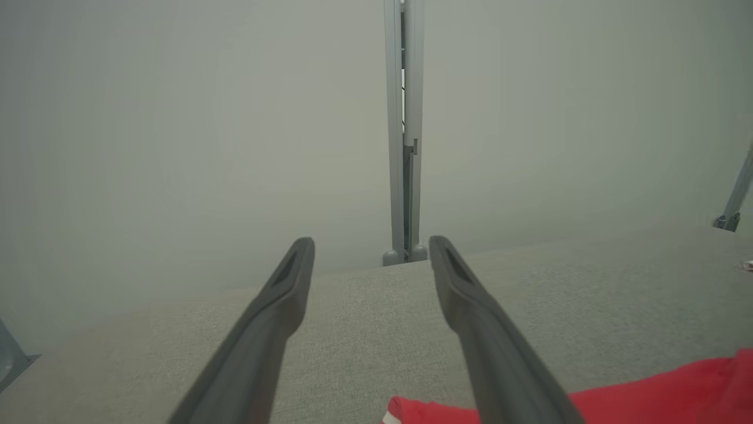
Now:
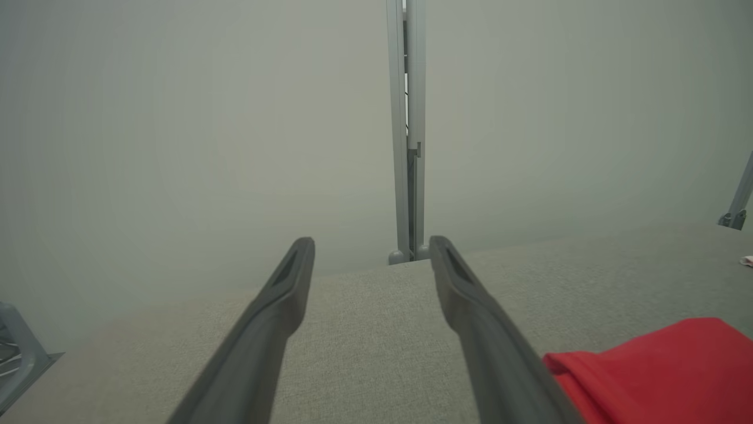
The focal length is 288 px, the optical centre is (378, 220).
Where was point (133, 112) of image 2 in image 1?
[115, 102]
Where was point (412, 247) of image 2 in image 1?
[406, 246]
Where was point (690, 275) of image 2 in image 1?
[694, 281]
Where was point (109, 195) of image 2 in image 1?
[90, 189]
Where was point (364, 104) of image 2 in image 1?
[359, 98]
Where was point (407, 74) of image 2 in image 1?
[404, 69]
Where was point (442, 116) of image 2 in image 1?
[440, 112]
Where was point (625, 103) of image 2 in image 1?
[625, 103]
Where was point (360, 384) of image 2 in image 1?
[353, 399]
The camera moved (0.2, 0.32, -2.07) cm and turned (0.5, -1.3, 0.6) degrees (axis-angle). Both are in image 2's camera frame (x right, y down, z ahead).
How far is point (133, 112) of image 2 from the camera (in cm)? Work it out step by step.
In image 1: (115, 102)
Lens distortion: too large to triangulate
Depth by eye ≈ 55.8 cm
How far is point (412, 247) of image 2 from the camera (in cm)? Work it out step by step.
In image 1: (406, 246)
Lens distortion: small
Corrected for the turn = (406, 246) rotated by (-0.5, 1.3, -0.6) degrees = (413, 248)
Parallax in x = 413 - 412 = 1 px, too small to triangulate
Depth by eye ≈ 77.2 cm
